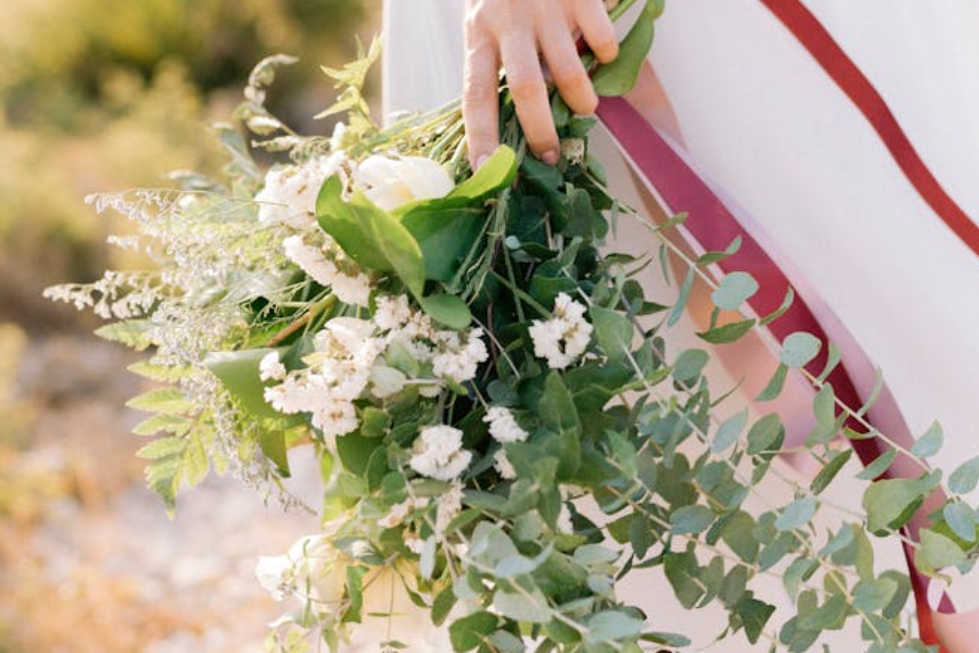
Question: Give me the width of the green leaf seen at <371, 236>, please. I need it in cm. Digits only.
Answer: 5.0

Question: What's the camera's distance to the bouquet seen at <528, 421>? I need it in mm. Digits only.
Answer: 1299

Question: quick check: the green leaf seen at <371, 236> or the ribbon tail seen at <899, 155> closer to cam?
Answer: green leaf

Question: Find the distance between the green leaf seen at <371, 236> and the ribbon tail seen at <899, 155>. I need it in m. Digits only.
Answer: 0.414

